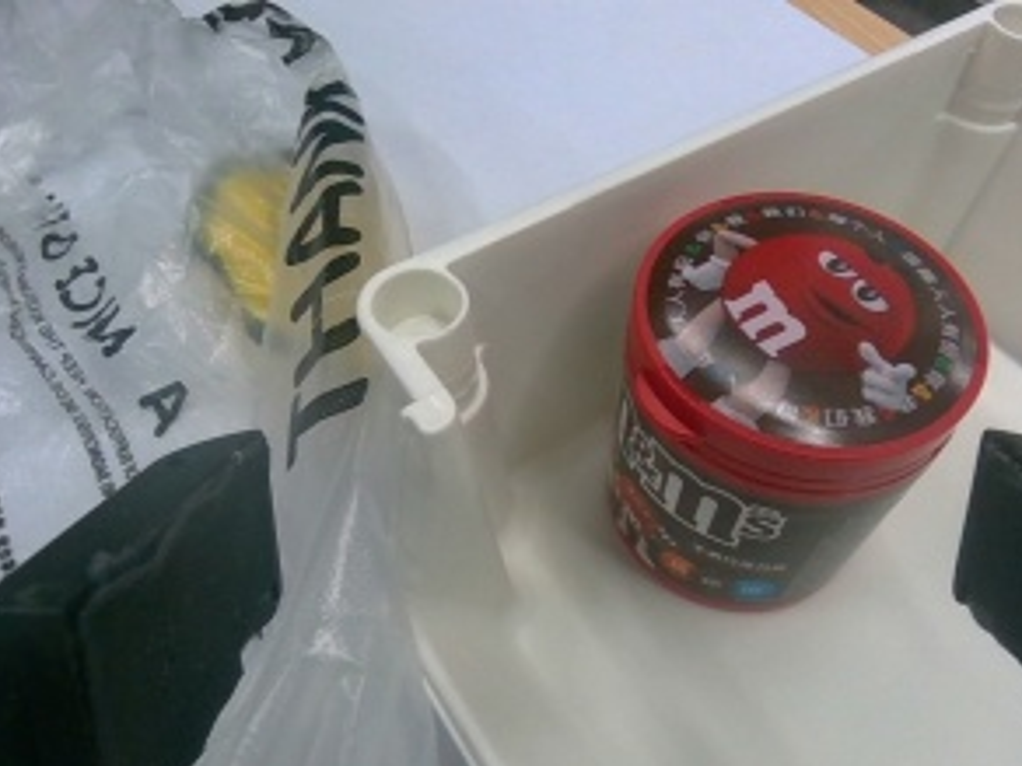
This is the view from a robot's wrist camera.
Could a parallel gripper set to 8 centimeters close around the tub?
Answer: yep
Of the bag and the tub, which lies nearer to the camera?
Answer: the tub
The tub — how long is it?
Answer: 9.0 centimeters
